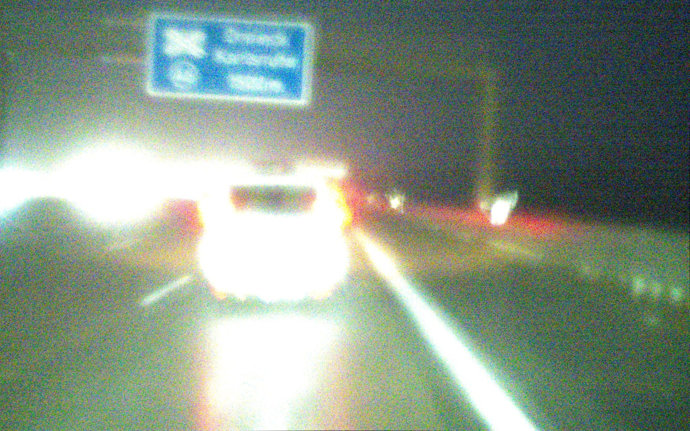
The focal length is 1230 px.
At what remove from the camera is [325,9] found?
150ft

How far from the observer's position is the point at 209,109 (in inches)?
1807

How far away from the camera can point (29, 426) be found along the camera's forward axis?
8.11m

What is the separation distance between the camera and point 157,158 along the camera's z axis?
151ft

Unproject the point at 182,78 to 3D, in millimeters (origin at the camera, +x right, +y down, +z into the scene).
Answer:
(-5975, -4909, 45853)

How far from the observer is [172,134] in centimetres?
4605

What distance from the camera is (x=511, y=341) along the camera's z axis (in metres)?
13.0

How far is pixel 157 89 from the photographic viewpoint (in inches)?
1806

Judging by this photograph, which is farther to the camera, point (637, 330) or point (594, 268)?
point (594, 268)

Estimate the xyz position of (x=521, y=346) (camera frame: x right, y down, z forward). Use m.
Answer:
(1.86, 1.40, 12.80)

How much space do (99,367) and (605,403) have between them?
4403 mm

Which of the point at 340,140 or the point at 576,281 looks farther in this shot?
the point at 340,140

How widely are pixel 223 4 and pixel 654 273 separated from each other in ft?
99.7

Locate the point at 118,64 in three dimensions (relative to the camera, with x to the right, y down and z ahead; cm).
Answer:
(-835, -540, 4579)

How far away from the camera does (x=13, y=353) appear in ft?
38.3

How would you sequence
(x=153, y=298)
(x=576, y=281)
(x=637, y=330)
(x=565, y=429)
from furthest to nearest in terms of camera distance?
(x=576, y=281) > (x=153, y=298) > (x=637, y=330) > (x=565, y=429)

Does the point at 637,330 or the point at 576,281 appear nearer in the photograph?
the point at 637,330

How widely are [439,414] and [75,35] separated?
39.4 meters

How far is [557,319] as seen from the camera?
1542 centimetres

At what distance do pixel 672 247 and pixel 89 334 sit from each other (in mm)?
8303

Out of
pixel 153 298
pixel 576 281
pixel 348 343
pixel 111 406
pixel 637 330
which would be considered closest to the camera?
pixel 111 406

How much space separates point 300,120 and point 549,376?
3577 centimetres

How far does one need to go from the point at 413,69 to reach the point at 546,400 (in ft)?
122
